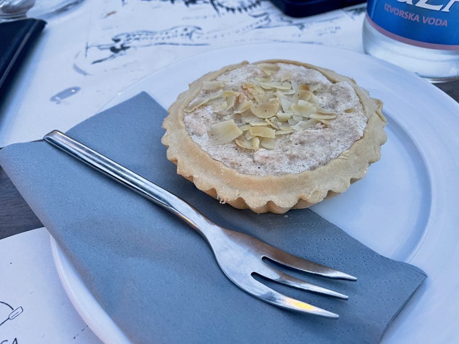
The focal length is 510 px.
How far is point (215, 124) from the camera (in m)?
0.229
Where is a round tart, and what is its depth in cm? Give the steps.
Position in the image: (273, 135)
Opposite edges: (163, 136), (383, 133)
Apparent span = √((383 − 163)² + (136 − 133)²) = 220 px
Real span ≈ 9.8 cm
Depth = focal length × real span ÷ apparent span = 510 × 9.8 ÷ 220 = 22.7 cm
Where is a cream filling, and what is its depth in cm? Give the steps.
Position in the image: (287, 144)
Opposite edges: (187, 126), (365, 122)
Apparent span = √((365 − 187)² + (126 − 122)²) = 178 px
Real span ≈ 8.0 cm
Depth = focal length × real span ÷ apparent span = 510 × 8.0 ÷ 178 = 22.9 cm
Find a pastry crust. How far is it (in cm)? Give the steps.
Position in the image: (271, 184)
Opposite edges: (169, 158), (380, 156)
Apparent span = √((380 − 169)² + (158 − 156)²) = 211 px
Real span ≈ 8.9 cm
Depth = focal length × real span ÷ apparent span = 510 × 8.9 ÷ 211 = 21.5 cm
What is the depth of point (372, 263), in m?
0.194
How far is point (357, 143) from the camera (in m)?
0.220
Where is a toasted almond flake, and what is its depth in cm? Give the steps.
Position in the image: (201, 101)
Opposite edges: (184, 110), (222, 92)
Apparent span = √((222 − 184)² + (110 − 92)²) = 42 px
Real span ≈ 2.0 cm
Depth = focal length × real span ÷ apparent span = 510 × 2.0 ÷ 42 = 24.3 cm
